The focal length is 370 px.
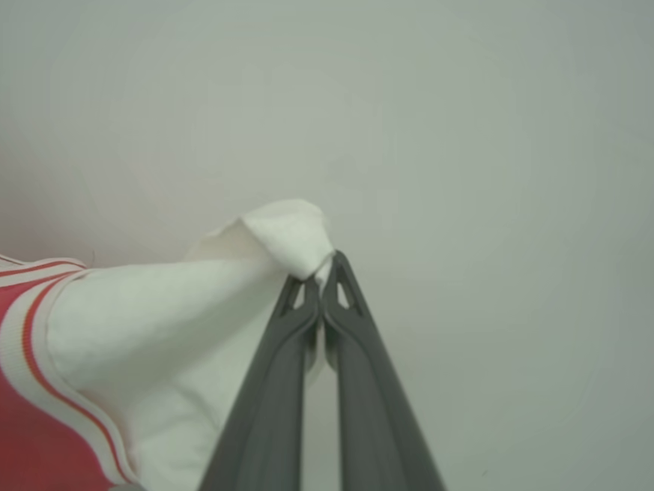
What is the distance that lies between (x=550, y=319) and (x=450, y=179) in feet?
0.53

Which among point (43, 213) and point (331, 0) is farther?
point (43, 213)

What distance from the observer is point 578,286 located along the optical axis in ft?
1.05

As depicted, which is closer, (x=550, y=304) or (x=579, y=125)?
(x=579, y=125)

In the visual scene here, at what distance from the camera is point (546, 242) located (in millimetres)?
309

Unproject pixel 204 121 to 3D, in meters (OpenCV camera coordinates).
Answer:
(-0.097, -0.099, 0.285)

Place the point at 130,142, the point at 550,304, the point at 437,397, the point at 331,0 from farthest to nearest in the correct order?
1. the point at 437,397
2. the point at 550,304
3. the point at 130,142
4. the point at 331,0

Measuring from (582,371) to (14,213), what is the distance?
0.54 meters

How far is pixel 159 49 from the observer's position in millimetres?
268

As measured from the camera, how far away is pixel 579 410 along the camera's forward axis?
0.36 m

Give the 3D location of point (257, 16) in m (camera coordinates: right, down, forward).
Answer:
(-0.052, -0.170, 0.264)

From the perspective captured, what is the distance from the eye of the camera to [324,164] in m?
0.30

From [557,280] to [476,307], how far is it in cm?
7.2

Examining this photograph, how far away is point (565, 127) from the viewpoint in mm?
276

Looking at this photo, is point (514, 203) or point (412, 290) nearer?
point (514, 203)

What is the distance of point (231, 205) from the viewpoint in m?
0.31

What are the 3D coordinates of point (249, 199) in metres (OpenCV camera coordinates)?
(-0.065, -0.039, 0.306)

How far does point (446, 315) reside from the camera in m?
0.34

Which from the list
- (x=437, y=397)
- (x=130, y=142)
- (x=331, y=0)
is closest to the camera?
(x=331, y=0)

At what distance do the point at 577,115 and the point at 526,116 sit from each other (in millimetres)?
37

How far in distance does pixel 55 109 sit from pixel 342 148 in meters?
0.23

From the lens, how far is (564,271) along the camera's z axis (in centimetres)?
31.6

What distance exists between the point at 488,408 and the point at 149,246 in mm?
364
